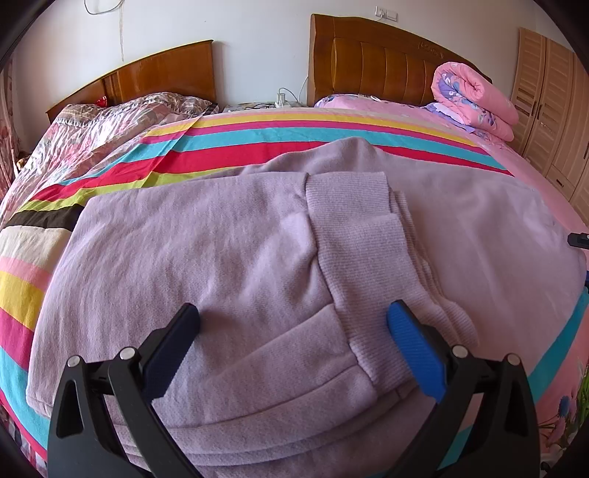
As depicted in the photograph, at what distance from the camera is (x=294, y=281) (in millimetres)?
112

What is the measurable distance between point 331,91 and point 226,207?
4.593 ft

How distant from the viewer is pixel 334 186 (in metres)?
0.15

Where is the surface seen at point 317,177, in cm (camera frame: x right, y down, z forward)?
(1.7, -4.6, 15.5)

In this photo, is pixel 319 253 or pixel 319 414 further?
pixel 319 253

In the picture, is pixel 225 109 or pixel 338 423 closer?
pixel 338 423

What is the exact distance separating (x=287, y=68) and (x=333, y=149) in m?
1.40

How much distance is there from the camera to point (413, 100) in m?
1.22

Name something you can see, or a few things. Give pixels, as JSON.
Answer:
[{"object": "pale louvred wooden wardrobe", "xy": [552, 110]}, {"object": "white wall", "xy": [258, 44]}]

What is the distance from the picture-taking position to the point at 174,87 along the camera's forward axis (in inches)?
41.55

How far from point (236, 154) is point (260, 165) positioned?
0.270ft

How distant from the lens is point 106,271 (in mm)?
111

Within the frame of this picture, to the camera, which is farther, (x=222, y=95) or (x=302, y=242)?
(x=222, y=95)

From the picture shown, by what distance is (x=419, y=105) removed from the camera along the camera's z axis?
1244mm

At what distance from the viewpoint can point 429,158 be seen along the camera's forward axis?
0.963ft

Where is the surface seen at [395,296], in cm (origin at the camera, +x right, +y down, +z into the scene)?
(5.3, 2.8, 10.7)

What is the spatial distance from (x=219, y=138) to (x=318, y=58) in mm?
1247

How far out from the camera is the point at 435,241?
15.7 centimetres
